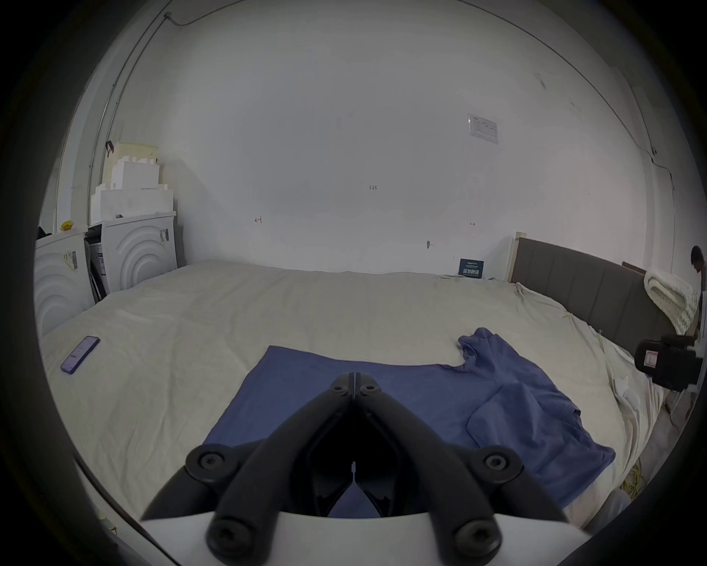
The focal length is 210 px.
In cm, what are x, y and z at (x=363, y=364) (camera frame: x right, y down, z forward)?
(1.8, 16.3, 39.9)

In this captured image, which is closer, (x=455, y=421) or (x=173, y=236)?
(x=455, y=421)

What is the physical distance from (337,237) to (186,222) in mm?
1069

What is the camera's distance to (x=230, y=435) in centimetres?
21.1

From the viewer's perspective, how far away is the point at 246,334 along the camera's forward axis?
0.456m

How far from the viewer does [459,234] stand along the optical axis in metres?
1.106

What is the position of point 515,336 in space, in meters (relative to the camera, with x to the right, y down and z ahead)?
(0.490, 0.161, 0.498)

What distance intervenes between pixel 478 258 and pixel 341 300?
3.102 ft

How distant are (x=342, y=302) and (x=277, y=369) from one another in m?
0.369

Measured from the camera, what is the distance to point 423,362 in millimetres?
417

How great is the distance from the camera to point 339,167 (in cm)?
101.0

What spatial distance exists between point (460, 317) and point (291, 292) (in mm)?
597

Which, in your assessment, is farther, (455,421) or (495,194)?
(495,194)

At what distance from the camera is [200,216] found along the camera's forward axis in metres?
1.076

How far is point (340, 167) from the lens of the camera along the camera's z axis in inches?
39.71

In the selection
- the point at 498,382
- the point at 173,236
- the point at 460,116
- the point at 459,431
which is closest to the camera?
the point at 459,431

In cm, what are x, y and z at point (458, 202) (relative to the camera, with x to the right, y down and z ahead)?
(60.1, -47.1, 105.0)

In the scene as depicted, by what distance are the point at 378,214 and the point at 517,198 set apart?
37.46 inches

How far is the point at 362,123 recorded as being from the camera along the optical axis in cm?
92.7

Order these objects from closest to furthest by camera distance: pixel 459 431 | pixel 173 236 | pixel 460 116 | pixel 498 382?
pixel 459 431 → pixel 498 382 → pixel 460 116 → pixel 173 236

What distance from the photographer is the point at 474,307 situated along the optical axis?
705mm

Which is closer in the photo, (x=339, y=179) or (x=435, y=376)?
(x=435, y=376)

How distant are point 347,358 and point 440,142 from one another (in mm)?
1209
